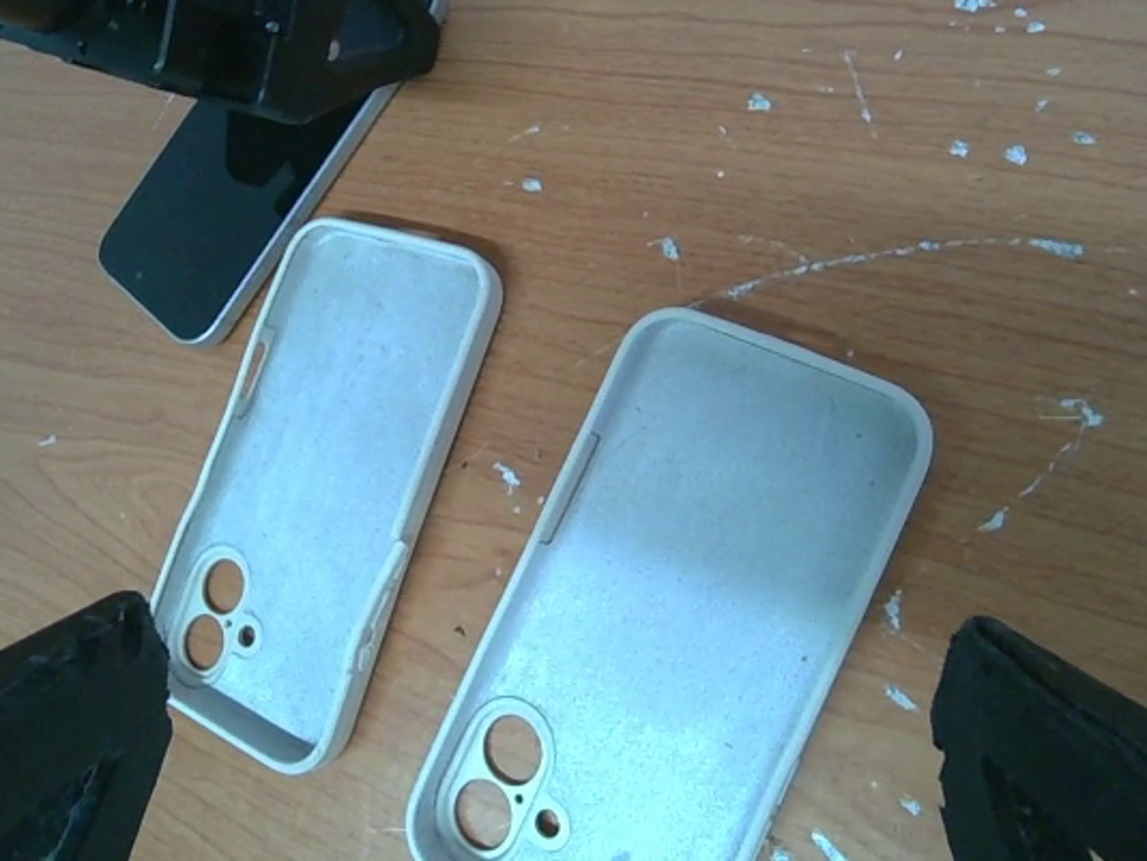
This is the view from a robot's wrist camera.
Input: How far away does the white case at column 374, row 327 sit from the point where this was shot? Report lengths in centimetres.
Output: 26 centimetres
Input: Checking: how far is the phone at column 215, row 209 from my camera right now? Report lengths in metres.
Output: 0.28 metres
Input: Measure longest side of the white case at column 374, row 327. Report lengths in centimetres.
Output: 15 centimetres
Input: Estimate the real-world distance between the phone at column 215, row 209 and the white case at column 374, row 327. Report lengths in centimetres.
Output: 8 centimetres
